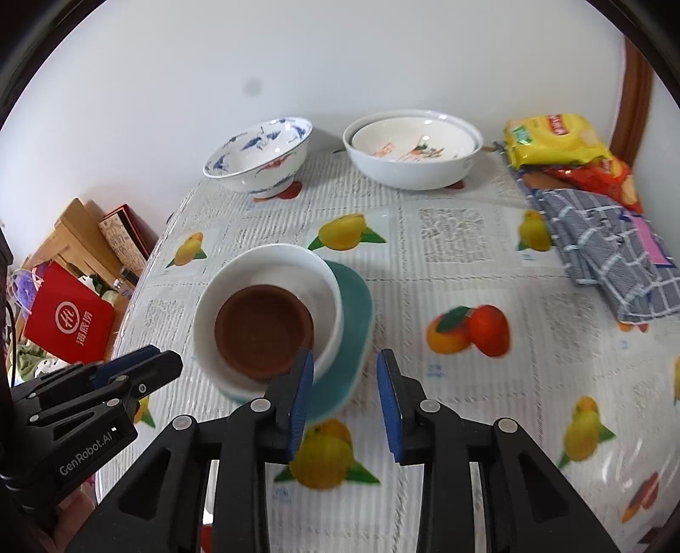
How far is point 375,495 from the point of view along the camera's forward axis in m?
0.157

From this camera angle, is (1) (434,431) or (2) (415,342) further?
(2) (415,342)

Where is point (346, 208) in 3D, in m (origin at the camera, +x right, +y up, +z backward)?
(0.001, 0.106, -0.332)

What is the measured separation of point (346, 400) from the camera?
0.173m

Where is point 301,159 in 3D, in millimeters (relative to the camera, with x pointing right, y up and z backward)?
(-64, 188, -341)

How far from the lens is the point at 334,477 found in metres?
0.171

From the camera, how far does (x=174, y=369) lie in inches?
5.14

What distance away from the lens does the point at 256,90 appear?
1.118ft

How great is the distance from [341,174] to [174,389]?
0.377m

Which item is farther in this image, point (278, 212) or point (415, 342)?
point (278, 212)

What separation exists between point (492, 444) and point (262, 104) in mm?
521

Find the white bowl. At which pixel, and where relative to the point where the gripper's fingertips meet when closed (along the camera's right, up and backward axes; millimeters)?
(272, 272), offset (-60, 50, -76)

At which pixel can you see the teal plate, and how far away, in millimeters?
(355, 315), 198 millimeters

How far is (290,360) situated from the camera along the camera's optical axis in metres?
0.174

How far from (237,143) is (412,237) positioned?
0.346 metres

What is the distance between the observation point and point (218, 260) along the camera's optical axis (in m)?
0.322

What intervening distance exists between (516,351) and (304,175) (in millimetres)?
388

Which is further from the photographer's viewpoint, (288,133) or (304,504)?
(288,133)

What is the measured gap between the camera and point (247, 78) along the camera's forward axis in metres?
0.318
